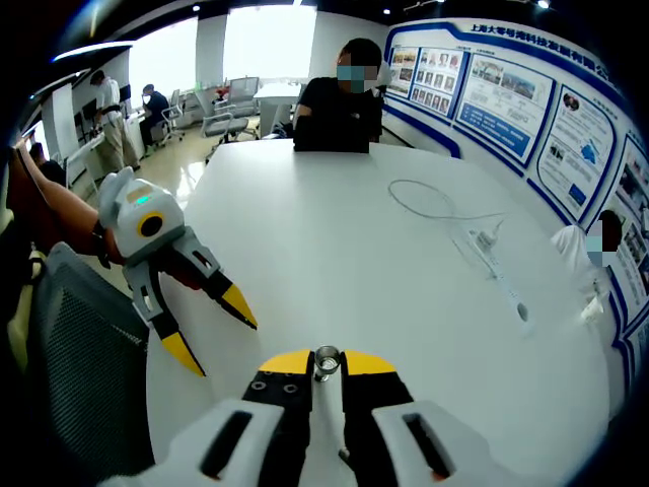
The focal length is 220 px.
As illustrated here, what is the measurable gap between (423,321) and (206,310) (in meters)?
0.277

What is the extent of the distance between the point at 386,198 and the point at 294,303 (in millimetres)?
306

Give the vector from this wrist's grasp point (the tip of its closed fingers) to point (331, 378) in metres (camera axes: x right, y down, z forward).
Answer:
(-0.001, 0.072, 0.068)

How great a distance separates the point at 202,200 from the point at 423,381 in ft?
1.550

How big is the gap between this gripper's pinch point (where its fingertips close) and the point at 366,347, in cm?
11.5

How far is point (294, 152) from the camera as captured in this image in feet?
1.802

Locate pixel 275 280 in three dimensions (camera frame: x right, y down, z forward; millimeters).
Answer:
(-69, 40, 269)

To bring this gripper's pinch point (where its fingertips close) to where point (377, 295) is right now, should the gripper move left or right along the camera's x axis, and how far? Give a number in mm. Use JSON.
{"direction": "right", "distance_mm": 61}

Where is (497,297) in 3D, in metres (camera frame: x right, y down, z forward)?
(0.303, 0.086, 0.286)

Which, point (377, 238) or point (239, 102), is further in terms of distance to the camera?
point (239, 102)

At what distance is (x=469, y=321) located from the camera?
25.4 cm

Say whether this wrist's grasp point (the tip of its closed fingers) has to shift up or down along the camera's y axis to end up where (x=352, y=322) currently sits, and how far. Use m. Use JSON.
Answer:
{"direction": "down", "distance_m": 0.024}

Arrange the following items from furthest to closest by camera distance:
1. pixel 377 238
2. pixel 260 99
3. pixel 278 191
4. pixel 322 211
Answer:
pixel 260 99 > pixel 278 191 > pixel 322 211 > pixel 377 238

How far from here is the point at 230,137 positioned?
6.948ft

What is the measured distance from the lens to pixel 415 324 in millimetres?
247

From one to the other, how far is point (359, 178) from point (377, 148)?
0.263 m

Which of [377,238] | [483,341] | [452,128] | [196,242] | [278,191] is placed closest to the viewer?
[196,242]

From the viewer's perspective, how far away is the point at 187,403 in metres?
0.143

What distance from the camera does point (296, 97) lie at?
1520 millimetres

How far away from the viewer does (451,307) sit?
0.268 metres

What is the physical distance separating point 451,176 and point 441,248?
1.396 ft

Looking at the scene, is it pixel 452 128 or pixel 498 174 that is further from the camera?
pixel 452 128

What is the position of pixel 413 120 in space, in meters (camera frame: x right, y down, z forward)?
(1.353, -2.069, 2.752)

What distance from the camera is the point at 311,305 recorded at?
0.251 metres

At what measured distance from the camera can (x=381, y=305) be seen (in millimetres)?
261

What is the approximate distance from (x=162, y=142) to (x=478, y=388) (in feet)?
13.155

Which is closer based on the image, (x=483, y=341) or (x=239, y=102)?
(x=483, y=341)
